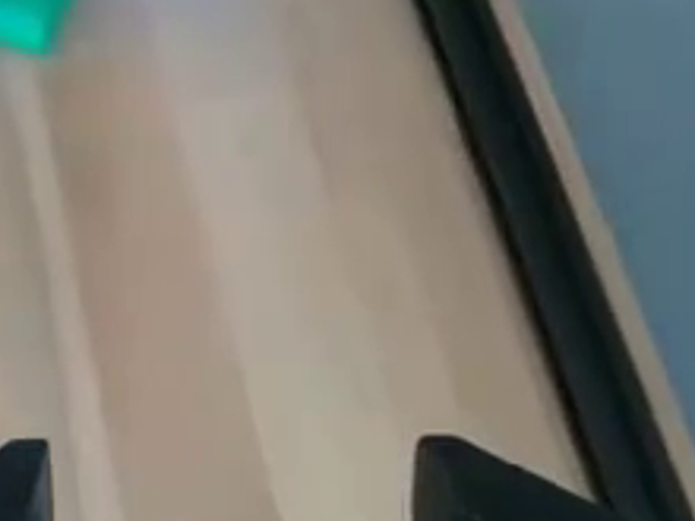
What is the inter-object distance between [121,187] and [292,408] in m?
0.102

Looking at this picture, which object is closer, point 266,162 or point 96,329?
point 96,329

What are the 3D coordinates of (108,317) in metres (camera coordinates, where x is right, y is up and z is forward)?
(-0.084, -0.020, 0.349)

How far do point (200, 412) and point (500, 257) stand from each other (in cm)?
11.9

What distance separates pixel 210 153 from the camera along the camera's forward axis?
379 mm

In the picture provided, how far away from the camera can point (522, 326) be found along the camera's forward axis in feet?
1.203

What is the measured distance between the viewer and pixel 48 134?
1.228ft

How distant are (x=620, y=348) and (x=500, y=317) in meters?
0.040

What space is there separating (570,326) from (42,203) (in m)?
0.188

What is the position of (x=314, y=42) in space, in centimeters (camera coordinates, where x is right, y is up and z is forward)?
(-1.5, 8.3, 40.2)

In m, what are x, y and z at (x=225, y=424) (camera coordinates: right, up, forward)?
(-0.041, -0.055, 0.340)

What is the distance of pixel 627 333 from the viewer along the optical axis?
1.166 ft

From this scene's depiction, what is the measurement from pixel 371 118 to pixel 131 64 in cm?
9.3

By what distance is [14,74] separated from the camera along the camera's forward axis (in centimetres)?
38.2

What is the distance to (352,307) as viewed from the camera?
14.24 inches

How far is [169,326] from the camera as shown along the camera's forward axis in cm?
35.1

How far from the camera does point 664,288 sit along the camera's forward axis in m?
1.263

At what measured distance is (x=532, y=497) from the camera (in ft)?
0.301

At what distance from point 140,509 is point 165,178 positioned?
0.121 m
